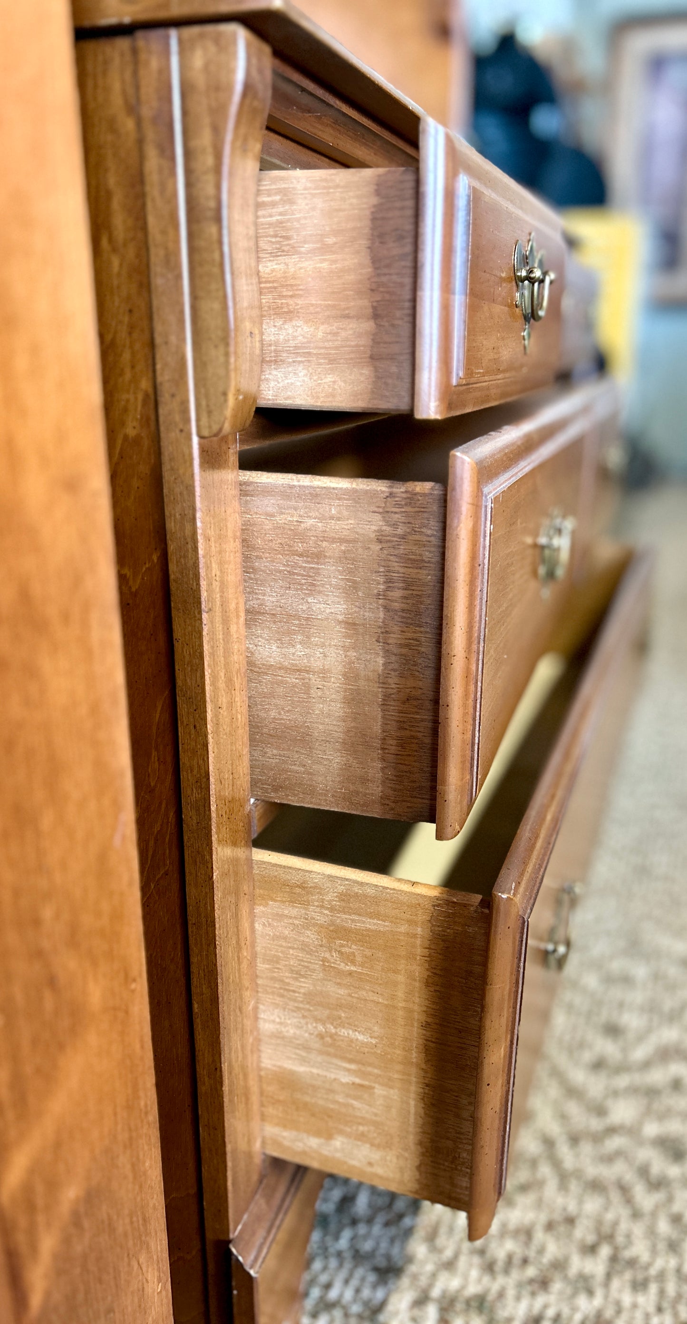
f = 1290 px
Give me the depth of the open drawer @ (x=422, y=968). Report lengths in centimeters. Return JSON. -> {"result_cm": 79}
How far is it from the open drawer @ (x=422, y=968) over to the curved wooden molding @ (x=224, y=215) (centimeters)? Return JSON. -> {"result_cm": 45}
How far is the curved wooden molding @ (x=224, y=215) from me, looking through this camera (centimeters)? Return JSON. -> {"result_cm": 64}
